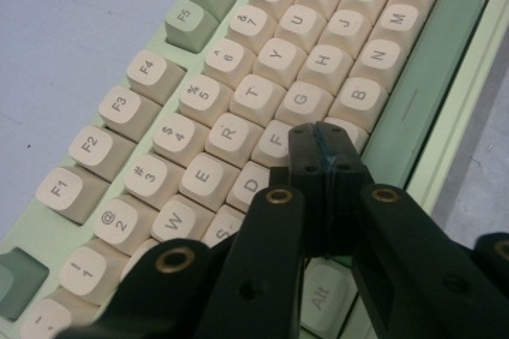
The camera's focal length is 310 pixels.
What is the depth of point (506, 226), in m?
0.12
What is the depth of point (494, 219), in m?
0.12
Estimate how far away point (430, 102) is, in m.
0.11
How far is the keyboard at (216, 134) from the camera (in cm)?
11.9
